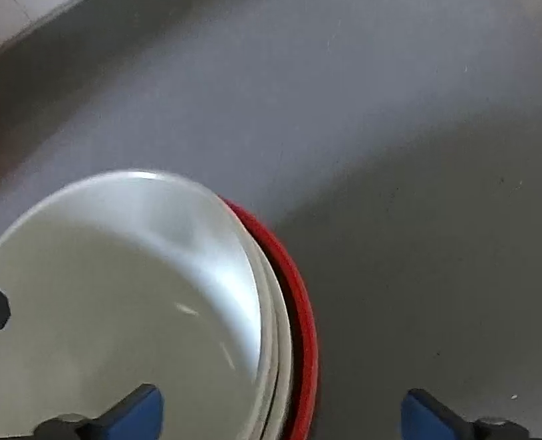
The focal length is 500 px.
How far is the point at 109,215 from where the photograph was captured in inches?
7.22

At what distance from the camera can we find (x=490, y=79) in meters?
0.297

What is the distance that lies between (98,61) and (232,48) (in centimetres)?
15.6

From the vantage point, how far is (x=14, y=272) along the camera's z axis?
0.181 meters

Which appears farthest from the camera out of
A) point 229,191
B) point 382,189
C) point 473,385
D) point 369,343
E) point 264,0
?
point 264,0

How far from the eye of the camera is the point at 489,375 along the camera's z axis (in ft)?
0.684

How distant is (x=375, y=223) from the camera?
0.882 feet

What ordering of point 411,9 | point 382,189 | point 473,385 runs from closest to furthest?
point 473,385 → point 382,189 → point 411,9

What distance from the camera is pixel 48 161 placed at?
1.314 feet

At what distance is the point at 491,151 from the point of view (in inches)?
10.59

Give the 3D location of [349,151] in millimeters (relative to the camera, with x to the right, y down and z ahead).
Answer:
(48, -42, 300)

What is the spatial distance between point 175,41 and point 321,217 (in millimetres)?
247

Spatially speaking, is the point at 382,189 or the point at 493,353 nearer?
the point at 493,353

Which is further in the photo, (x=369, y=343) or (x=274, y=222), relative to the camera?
(x=274, y=222)

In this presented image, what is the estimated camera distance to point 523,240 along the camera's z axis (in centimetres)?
23.6

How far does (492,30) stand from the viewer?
321 millimetres

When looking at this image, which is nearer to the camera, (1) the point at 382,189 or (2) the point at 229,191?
(1) the point at 382,189

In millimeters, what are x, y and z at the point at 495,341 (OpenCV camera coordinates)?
(109, 57, 216)

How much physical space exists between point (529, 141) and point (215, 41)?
0.268m

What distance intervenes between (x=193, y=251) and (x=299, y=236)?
0.111 m

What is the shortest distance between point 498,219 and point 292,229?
0.116 m

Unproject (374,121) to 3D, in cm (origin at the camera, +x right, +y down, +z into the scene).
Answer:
(6.5, -6.3, 30.6)

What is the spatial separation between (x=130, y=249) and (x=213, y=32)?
288mm
